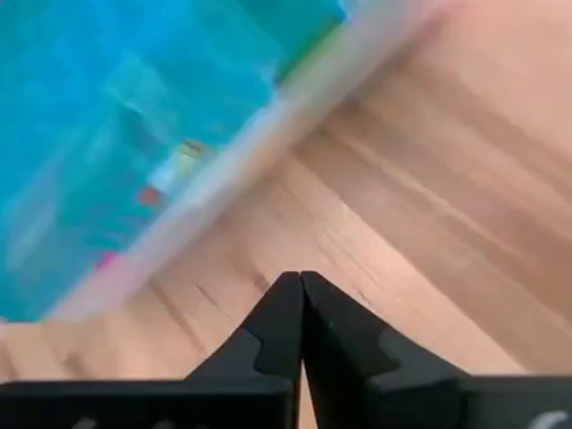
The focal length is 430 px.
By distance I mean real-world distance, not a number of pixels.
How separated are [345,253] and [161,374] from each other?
104 mm

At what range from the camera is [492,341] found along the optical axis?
0.125 meters

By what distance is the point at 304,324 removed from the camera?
83mm

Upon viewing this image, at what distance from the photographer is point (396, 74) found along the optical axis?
0.469 feet

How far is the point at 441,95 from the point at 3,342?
28.2 cm

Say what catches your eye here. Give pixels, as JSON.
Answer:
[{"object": "box", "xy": [134, 134]}]

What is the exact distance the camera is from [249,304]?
16.7cm

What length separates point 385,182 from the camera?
143mm

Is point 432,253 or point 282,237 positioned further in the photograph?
point 282,237

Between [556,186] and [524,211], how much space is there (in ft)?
0.033

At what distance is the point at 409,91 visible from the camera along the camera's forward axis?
0.461 feet

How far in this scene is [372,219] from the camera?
145 millimetres

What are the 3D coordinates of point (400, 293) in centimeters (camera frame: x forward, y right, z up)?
(13.9, 3.6, -2.5)

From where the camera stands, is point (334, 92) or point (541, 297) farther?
point (334, 92)

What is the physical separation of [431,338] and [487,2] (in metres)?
0.102

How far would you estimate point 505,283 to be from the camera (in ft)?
0.407

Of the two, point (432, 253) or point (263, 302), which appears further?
point (432, 253)

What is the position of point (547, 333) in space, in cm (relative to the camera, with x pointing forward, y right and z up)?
(11.9, 7.0, -3.2)
